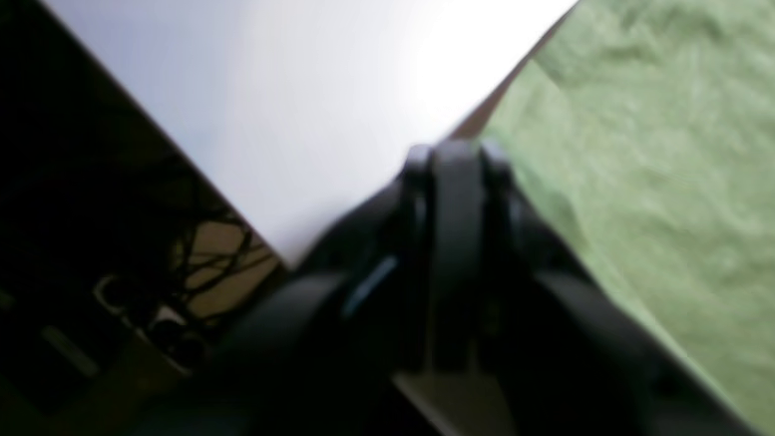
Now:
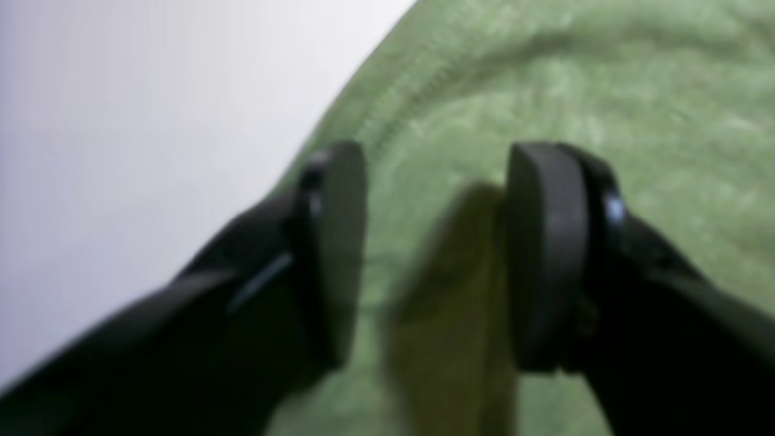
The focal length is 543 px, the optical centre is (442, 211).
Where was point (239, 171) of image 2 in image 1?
[410, 96]
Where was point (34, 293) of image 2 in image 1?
[288, 134]
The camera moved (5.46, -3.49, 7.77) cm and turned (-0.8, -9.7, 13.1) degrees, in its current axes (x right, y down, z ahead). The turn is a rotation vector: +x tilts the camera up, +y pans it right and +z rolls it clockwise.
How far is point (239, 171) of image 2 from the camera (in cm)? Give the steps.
In image 1: (410, 96)
Lens distortion: small
Corrected for the turn = (410, 96) rotated by (0.8, 9.7, -13.1) degrees = (475, 88)
Parallax in x = 475 - 239 = 236 px
Pixels from centre = 475 - 442 = 33 px
Depth = (focal length · move right - pixels from centre · move ahead) / parallax = (543 · 5.46 - 33 · 7.77) / 236 = (2964.78 - 256.41) / 236 = 2708.37 / 236 = 11.5 cm
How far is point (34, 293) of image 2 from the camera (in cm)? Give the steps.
In image 1: (288, 134)
Lens distortion: small
Corrected for the turn = (288, 134) rotated by (0.8, 9.7, -13.1) degrees = (369, 155)
Parallax in x = 369 - 34 = 335 px
Pixels from centre = 369 - 442 = -73 px
Depth = (focal length · move right - pixels from centre · move ahead) / parallax = (543 · 5.46 - (-73) · 7.77) / 335 = (2964.78 - (-567.21)) / 335 = 3531.99 / 335 = 10.5 cm
